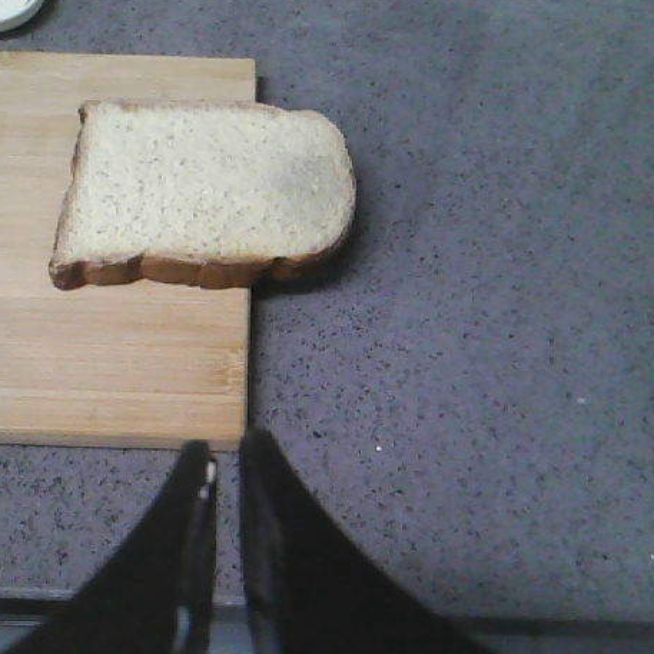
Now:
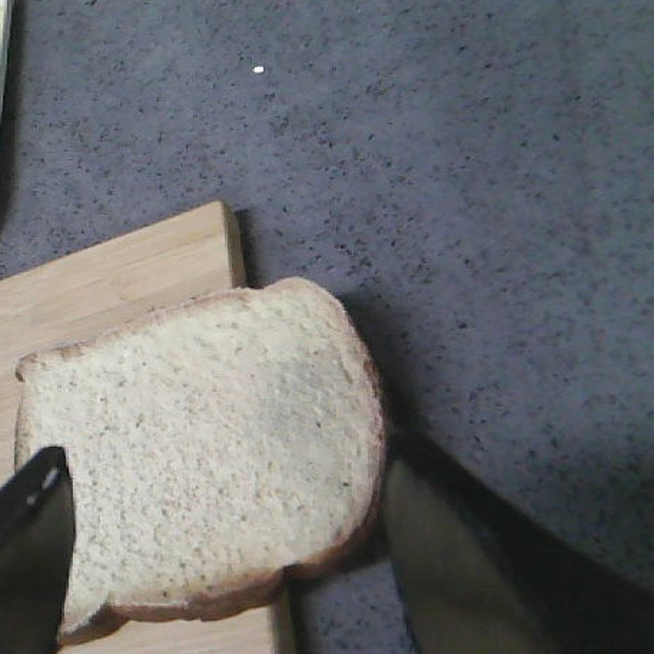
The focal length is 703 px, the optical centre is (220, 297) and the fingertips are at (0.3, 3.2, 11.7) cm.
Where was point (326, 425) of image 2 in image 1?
[318, 195]
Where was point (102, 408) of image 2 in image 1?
[153, 147]
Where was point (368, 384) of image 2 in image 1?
[350, 181]
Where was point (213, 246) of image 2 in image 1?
[243, 85]
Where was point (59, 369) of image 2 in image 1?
[117, 116]
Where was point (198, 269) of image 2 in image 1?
[227, 94]
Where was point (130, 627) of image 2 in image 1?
[142, 283]
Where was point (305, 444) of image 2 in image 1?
[302, 201]
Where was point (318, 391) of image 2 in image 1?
[316, 176]
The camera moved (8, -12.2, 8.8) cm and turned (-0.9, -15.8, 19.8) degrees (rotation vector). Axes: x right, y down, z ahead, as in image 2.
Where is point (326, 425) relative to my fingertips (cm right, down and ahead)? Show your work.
Match in image 1: (318, 195)
Lens distortion: small
Corrected for the turn = (318, 195) rotated by (0.9, 15.8, -19.8) degrees = (478, 112)
Parallax in y = 112 − 425 = -313 px
Pixels from centre = 112 − 297 = -185 px
Depth = (focal length × move down − pixels from centre × move ahead) / parallax = (703 × (-12.2) − (-185) × 8.8) / (-313) = (-8576.6 − (-1628)) / (-313) = -6948.6 / (-313) = 22.2 cm
Right of the camera = (x − centre x) × depth / focal length = (326 − 220) × 22.2 / 703 = 3.3 cm
Down from the camera = (y − centre y) × depth / focal length = (425 − 297) × 22.2 / 703 = 4.0 cm
Offset = (right, down, depth) − fingertips = (3.3, 4.0, 22.2) − (0.3, 3.2, 11.7) = (3.0, 0.8, 10.5) cm
Would the fingertips close on that exact spot? no
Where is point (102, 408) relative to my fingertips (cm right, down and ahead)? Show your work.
Match in image 1: (153, 147)
Lens distortion: small
Corrected for the turn = (153, 147) rotated by (0.9, 15.8, -19.8) degrees = (295, 134)
Parallax in y = 134 − 408 = -274 px
Pixels from centre = 134 − 297 = -163 px
Depth = (focal length × move down − pixels from centre × move ahead) / parallax = (703 × (-12.2) − (-163) × 8.8) / (-274) = (-8576.6 − (-1434.4)) / (-274) = -7142.2 / (-274) = 26.1 cm
Right of the camera = (x − centre x) × depth / focal length = (102 − 220) × 26.1 / 703 = -4.4 cm
Down from the camera = (y − centre y) × depth / focal length = (408 − 297) × 26.1 / 703 = 4.1 cm
Offset = (right, down, depth) − fingertips = (-4.4, 4.1, 26.1) − (0.3, 3.2, 11.7) = (-4.7, 0.9, 14.4) cm
Would the fingertips close on that exact spot? no
